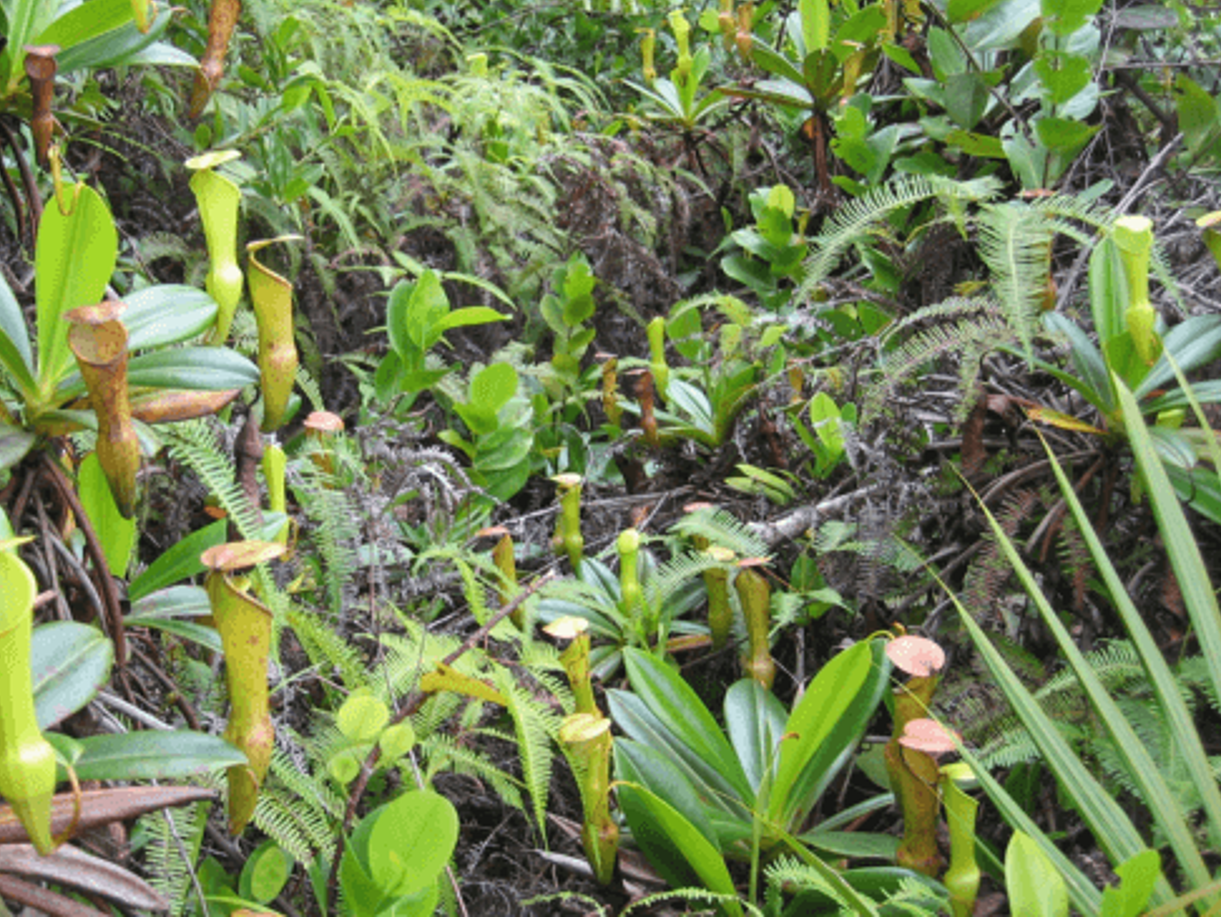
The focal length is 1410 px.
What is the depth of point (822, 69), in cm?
199.8
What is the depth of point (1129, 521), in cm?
126.8
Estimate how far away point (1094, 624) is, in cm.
124.2
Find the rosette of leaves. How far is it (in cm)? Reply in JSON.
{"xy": [46, 360], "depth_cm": 89.2}
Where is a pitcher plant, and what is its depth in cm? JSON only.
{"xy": [11, 687], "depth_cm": 67.4}
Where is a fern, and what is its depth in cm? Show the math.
Location: (880, 212)
Edges: (807, 257), (993, 179)
Size in pixels = √((993 − 807)² + (257 − 179)²) = 202 px
True size ≈ 22.6 cm
Depth = focal length × true size ÷ size in pixels = 1410 × 22.6 ÷ 202 = 157.8 cm
